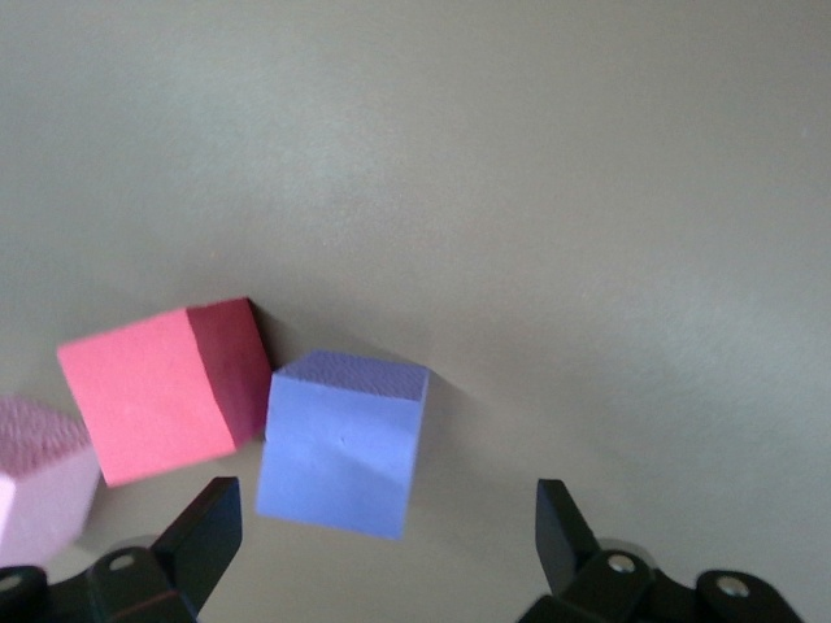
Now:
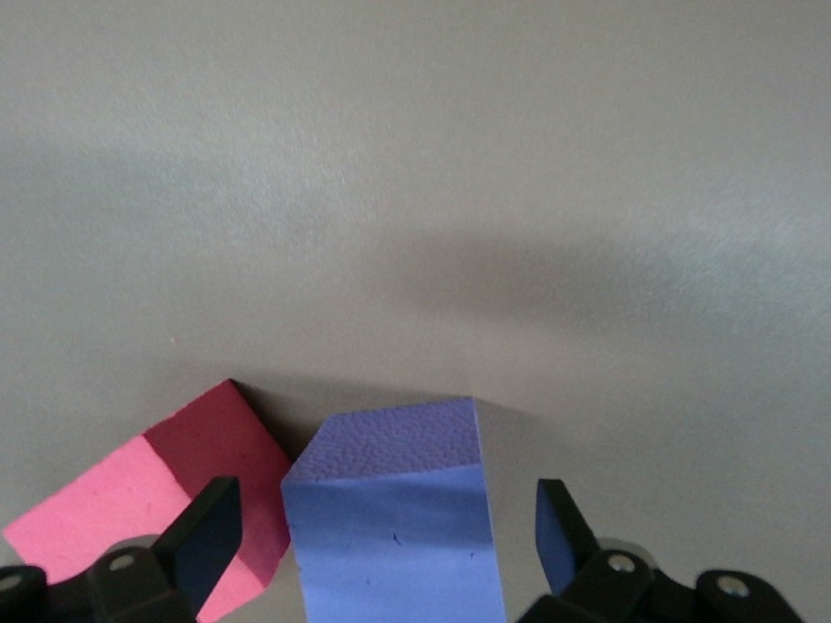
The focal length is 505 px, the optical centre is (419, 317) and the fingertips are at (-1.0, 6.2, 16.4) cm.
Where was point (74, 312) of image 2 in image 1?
[143, 208]
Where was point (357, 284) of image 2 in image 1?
[368, 256]
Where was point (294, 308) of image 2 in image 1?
[314, 258]
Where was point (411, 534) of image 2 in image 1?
[354, 439]
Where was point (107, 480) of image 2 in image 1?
[147, 335]
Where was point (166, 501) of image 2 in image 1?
[186, 362]
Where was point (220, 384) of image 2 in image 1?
[238, 299]
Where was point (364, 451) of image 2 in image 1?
[337, 374]
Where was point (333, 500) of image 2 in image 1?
[306, 399]
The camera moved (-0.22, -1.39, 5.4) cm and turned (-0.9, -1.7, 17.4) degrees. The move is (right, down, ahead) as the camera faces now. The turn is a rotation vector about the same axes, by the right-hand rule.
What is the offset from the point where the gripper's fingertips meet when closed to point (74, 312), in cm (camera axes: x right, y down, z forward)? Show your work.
Same point in image 1: (143, 208)
Lens distortion: small
Without the rotation = (143, 208) rotated by (0.9, 1.7, -17.4) degrees = (141, 286)
Shift in x = 141 - 74 = 67 px
Pixels from centre = 141 - 419 = -278 px
Depth = (focal length * move right - pixels from centre * move ahead) / shift = (505 * (-0.22) - (-278) * 5.4) / 67 = (-111.1 - (-1501.2)) / 67 = 1390.1 / 67 = 20.7 cm
Right of the camera ~ -14.3 cm
Down from the camera ~ -0.2 cm
Offset = (right, down, depth) - fingertips = (-14.3, -0.2, 20.7) - (-1.0, 6.2, 16.4) = (-13.3, -6.4, 4.3) cm
If I closed now, would that point be between the fingertips? no
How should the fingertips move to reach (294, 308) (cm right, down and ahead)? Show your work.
Same point in image 1: (314, 258)
Lens distortion: small
Without the rotation = (314, 258) rotated by (0.9, 1.7, -17.4) degrees = (315, 282)
Shift in y = 282 - 308 = -26 px
Pixels from centre = 282 - 317 = -35 px
Depth = (focal length * move down - pixels from centre * move ahead) / shift = (505 * (-1.39) - (-35) * 5.4) / (-26) = (-701.95 - (-189)) / (-26) = -512.95 / (-26) = 19.7 cm
Right of the camera = (x - centre x) * depth / focal length = (294 - 419) * 19.7 / 505 = -4.9 cm
Down from the camera = (y - centre y) * depth / focal length = (308 - 317) * 19.7 / 505 = -0.4 cm
Offset = (right, down, depth) - fingertips = (-4.9, -0.4, 19.7) - (-1.0, 6.2, 16.4) = (-3.9, -6.6, 3.3) cm
If I closed now, would that point be between the fingertips? no
